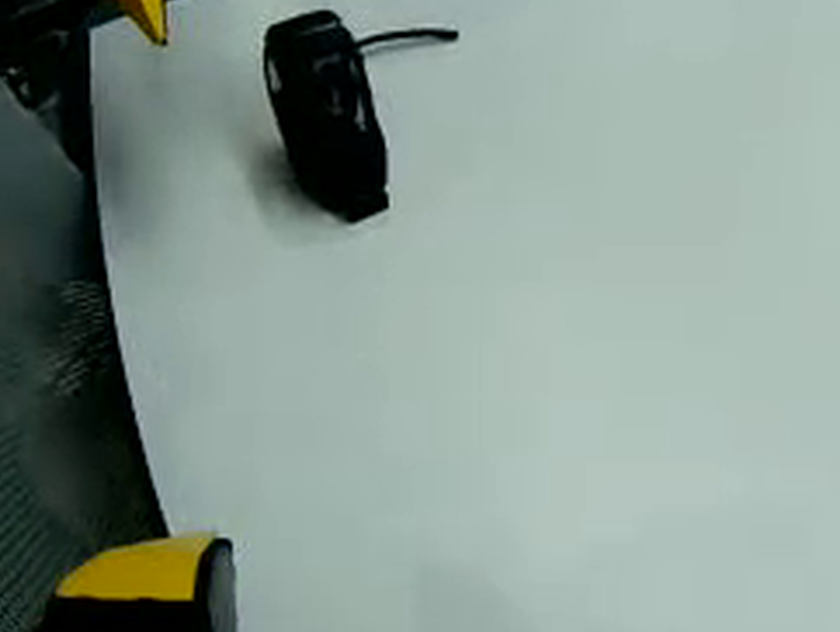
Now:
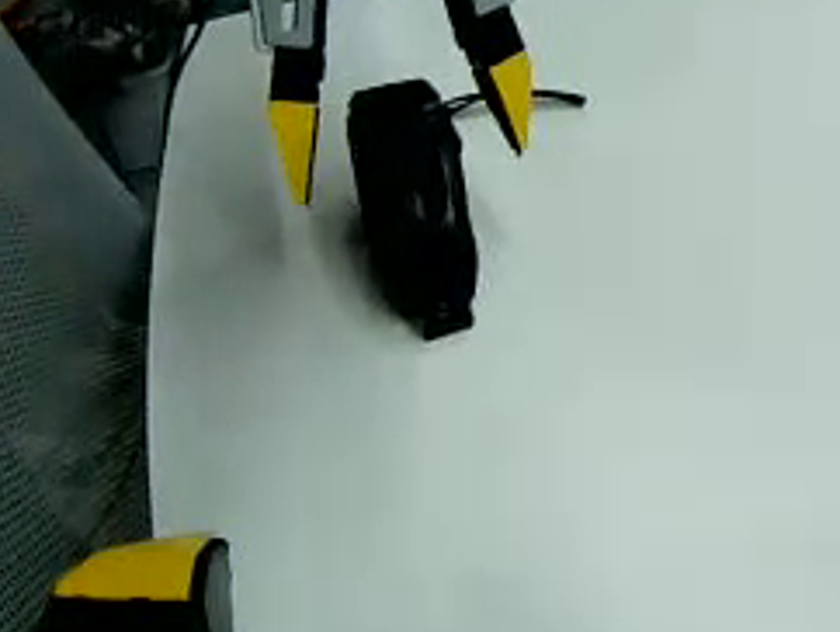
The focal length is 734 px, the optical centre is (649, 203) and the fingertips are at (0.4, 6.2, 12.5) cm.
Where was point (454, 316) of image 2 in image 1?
[372, 200]
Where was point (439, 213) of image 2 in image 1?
[350, 112]
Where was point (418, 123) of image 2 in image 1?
[325, 39]
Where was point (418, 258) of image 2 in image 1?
[335, 153]
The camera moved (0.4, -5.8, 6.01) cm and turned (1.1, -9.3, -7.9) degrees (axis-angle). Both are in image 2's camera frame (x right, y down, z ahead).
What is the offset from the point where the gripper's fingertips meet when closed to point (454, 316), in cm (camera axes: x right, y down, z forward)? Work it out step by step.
Same point in image 1: (372, 200)
Lens distortion: small
Without the rotation = (372, 200) rotated by (-1.1, 9.3, 7.9) degrees = (503, 186)
Parallax in y = 186 - 316 = -130 px
Pixels from centre = 186 - 203 = -17 px
Depth = (focal length * move down - pixels from centre * move ahead) / parallax = (734 * (-5.8) - (-17) * 6.01) / (-130) = (-4257.2 - (-102.17)) / (-130) = -4155.03 / (-130) = 32.0 cm
Right of the camera: about -8.8 cm
Down from the camera: about 5.1 cm
Offset = (right, down, depth) - fingertips = (-8.8, 5.1, 32.0) - (0.4, 6.2, 12.5) = (-9.2, -1.1, 19.5) cm
Between the fingers? no
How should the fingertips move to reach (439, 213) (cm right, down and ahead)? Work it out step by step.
Same point in image 1: (350, 112)
Lens distortion: too large to triangulate
Depth: about 29.8 cm
Right of the camera: about -8.8 cm
Down from the camera: about 0.4 cm
Offset = (right, down, depth) - fingertips = (-8.8, 0.4, 29.8) - (0.4, 6.2, 12.5) = (-9.2, -5.8, 17.3) cm
Between the fingers? no
